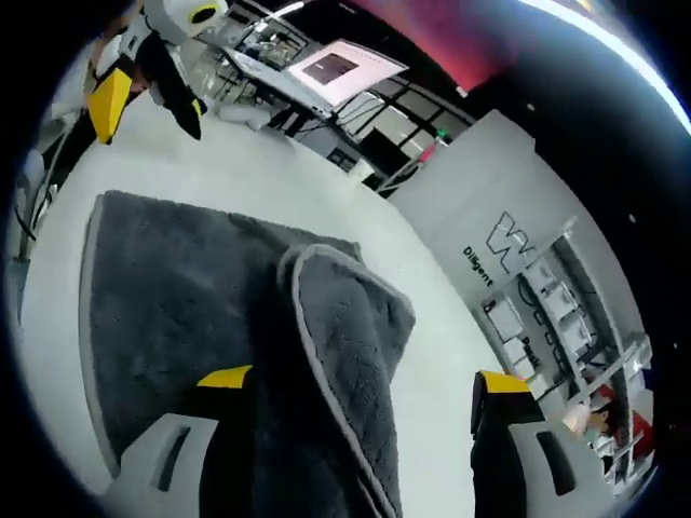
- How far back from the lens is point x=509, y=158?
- 7.0 ft
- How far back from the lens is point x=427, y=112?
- 10.6 ft
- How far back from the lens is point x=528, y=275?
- 5.4 ft
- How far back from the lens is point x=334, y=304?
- 0.6 ft
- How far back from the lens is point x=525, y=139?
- 6.5 ft
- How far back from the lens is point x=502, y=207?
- 7.4 ft
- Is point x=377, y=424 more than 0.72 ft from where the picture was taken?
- no
